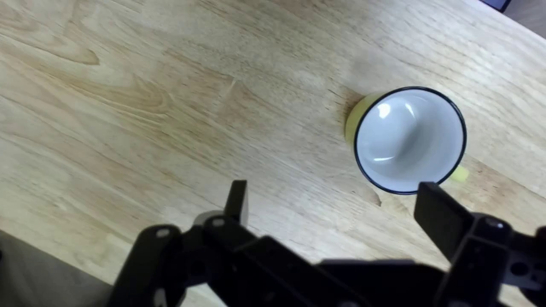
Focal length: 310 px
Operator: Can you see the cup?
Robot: yes
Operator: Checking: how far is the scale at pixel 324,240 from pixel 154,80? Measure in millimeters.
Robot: no scale in view
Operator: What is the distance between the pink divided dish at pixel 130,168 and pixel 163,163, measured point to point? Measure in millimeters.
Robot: not found
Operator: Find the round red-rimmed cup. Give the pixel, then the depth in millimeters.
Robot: not visible
